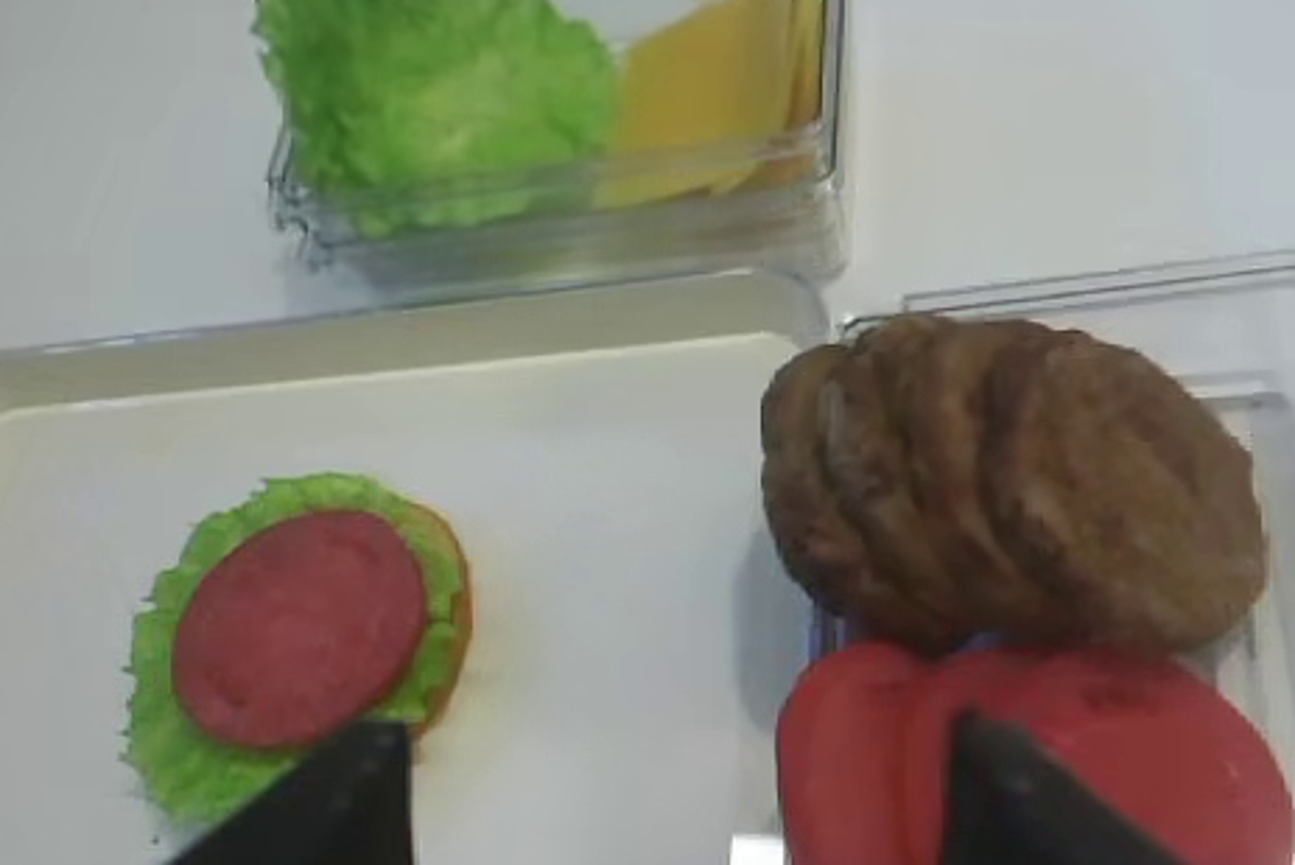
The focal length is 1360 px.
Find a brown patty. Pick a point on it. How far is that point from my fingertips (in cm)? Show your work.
Where the fingertips would meet: pixel (673, 822), depth ≈ 12.2 cm
Brown patty: pixel (1114, 485), depth ≈ 35.2 cm
Forward = object depth - fingertip depth = 35.2 - 12.2 = 23.0 cm
Right of the fingertips ≈ 11.3 cm
Down from the fingertips ≈ -4.0 cm
Total distance = √(forward² + right² + down²) = √(23.0² + 11.3² + (-4.0)²) = 25.9 cm
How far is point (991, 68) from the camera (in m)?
0.497
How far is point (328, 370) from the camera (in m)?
0.510
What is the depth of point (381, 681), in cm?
40.4
